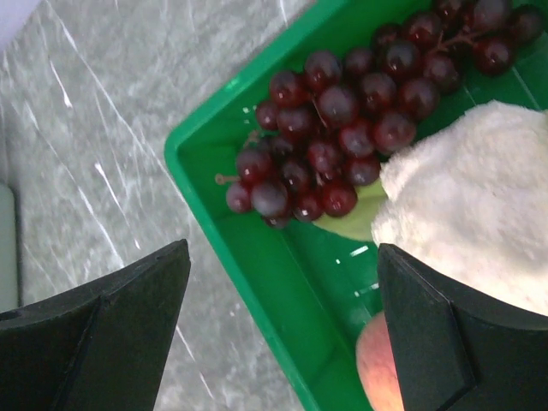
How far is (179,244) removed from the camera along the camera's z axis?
143 mm

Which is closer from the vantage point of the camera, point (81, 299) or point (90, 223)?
point (81, 299)

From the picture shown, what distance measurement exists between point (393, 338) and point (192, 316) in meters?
0.265

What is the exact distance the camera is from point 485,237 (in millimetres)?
146

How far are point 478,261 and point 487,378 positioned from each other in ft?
0.331

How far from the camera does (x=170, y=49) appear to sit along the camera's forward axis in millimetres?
306

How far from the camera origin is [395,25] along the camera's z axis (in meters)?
0.197

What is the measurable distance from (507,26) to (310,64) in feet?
0.333

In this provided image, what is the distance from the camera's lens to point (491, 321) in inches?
2.59

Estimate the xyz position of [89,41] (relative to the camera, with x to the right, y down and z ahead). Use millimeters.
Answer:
(-167, -149, 345)

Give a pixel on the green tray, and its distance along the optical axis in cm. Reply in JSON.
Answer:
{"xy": [215, 205], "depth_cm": 24.8}

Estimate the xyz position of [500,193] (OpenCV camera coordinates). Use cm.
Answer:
(9.2, -0.5, 14.4)

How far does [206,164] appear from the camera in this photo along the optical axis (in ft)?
0.852

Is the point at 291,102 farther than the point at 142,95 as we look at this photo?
No

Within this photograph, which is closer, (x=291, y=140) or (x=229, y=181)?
(x=291, y=140)

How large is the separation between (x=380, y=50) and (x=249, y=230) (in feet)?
0.459

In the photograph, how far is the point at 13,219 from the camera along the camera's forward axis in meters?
0.440

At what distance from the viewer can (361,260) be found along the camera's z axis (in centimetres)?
26.1
